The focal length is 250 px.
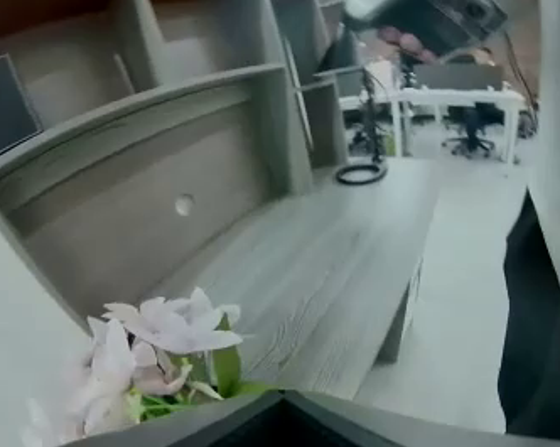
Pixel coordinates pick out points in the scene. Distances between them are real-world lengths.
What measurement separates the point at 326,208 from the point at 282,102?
28.3 cm

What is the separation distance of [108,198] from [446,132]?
3927 millimetres

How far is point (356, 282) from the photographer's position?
375 mm

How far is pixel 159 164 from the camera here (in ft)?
1.598

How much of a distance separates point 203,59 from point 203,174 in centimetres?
26.3

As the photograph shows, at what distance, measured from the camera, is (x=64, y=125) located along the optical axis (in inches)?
9.66

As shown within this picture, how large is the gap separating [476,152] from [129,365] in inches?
128.81

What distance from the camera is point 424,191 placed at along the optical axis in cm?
57.8

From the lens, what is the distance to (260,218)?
0.631m

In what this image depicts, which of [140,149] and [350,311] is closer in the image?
[350,311]

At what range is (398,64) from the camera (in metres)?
2.161

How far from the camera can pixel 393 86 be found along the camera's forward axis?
2.143 meters

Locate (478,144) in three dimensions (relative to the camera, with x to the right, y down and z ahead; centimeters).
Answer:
(202.0, -87.9, 224.2)

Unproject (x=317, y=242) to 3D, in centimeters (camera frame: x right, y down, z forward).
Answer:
(7.4, 3.5, 49.1)

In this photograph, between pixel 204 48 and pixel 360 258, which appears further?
pixel 204 48

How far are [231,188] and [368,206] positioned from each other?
33.6 cm

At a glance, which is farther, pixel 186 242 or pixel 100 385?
pixel 186 242

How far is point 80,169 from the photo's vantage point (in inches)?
13.96

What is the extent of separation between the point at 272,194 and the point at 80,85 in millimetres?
533

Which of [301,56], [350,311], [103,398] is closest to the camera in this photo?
[103,398]

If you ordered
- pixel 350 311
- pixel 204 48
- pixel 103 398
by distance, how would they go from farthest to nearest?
pixel 204 48 → pixel 350 311 → pixel 103 398

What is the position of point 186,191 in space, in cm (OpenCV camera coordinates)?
(-20.4, -7.3, 54.4)

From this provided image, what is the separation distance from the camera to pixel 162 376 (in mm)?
137
